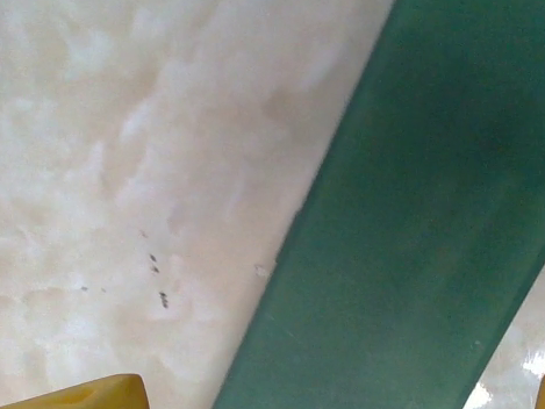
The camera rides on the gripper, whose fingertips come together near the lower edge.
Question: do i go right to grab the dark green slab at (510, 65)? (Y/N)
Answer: Y

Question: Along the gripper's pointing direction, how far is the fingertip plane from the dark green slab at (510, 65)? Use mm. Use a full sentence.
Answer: In the gripper's forward direction, the gap from the tips to the dark green slab at (510, 65) measures 79mm.

